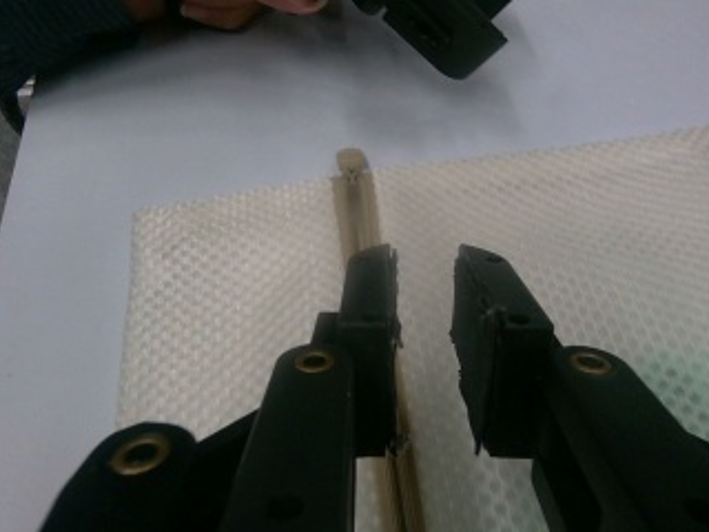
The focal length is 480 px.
What's the depth of the surface at (114,307) in this frame? Round it. Tell me briefly.
=> About 0.17m from the camera.
What's the depth of the surface at (238,262) in this frame? Round it. Tell me briefly.
=> About 0.17m from the camera.
What's the depth of the surface at (430,60) in this frame? Round it. Tell me briefly.
=> About 0.17m from the camera.
What's the depth of the surface at (60,87) in this frame? Round it. Tell me briefly.
=> About 0.22m from the camera.
